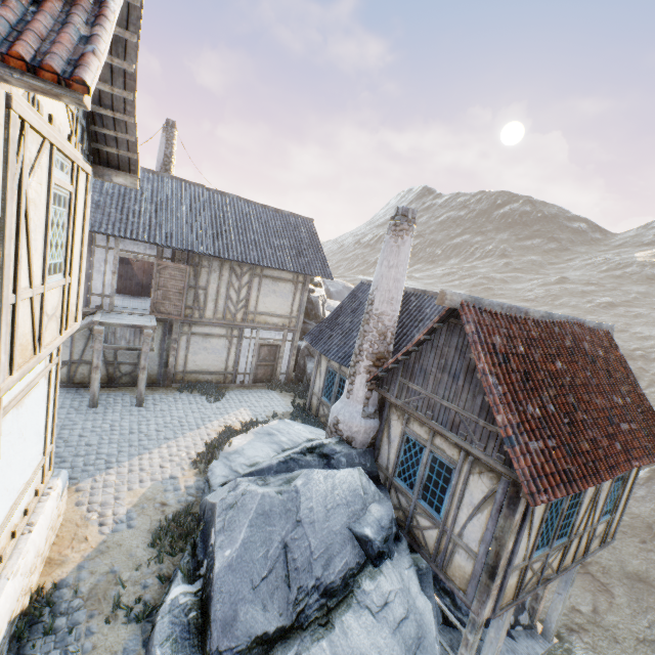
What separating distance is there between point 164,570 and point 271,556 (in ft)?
7.05

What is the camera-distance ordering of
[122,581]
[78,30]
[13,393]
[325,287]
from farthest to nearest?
1. [325,287]
2. [122,581]
3. [13,393]
4. [78,30]

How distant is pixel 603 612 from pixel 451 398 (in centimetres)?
2034

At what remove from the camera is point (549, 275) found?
71125 millimetres

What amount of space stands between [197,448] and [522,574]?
8.81m

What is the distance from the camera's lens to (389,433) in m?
8.88

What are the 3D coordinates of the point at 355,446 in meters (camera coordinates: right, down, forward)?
(0.80, 3.37, 9.27)

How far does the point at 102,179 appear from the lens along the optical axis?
6.54m

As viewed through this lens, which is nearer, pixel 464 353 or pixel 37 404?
pixel 37 404

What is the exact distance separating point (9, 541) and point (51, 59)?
21.0 ft

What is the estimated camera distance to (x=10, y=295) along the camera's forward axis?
353cm

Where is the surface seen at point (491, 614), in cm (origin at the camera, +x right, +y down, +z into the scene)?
(322, 564, 643)

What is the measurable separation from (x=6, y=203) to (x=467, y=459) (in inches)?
320

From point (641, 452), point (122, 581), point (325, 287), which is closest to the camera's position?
point (122, 581)

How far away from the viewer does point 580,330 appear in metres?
9.48

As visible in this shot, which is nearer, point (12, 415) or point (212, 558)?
point (12, 415)

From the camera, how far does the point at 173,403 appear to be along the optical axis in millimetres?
12656

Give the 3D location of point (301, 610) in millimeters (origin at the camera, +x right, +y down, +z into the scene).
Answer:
(-444, 4813, 5570)

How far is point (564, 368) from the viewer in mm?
7984

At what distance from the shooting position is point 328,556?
6.35 meters

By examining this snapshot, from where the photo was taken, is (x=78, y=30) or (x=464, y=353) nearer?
(x=78, y=30)

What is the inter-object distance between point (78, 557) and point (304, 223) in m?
15.9

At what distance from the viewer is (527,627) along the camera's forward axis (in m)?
9.66
